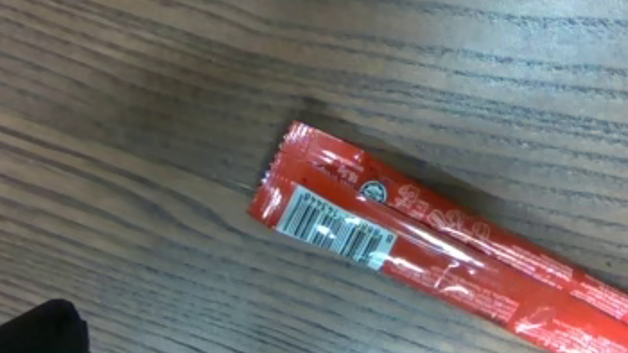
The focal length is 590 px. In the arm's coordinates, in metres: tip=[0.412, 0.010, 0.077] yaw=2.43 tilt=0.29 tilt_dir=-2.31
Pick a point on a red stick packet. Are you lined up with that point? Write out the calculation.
Red stick packet: pixel (309, 205)
Going straight down, the gripper lands at: (380, 204)
Offset right in the image ≈ -0.021 m
Offset up in the image ≈ -0.001 m
Image right, in the arm's axes = (cos(yaw), sin(yaw)) = (cos(2.43), sin(2.43)) = (-0.757, 0.653)
Image up, in the arm's axes = (-sin(yaw), cos(yaw)) = (-0.653, -0.757)
Move = offset right × image right + offset up × image up = -0.021 × (-0.757, 0.653) + (-0.001) × (-0.653, -0.757) = (0.017, -0.013) m
Target = tip + move = (0.412, 0.010) + (0.017, -0.013) = (0.429, -0.003) m
Distance to move = √(0.017² + (-0.013)²) = 0.021 m
Lined up (within 0.02 m)? 0.021 ≥ 0.02, so no
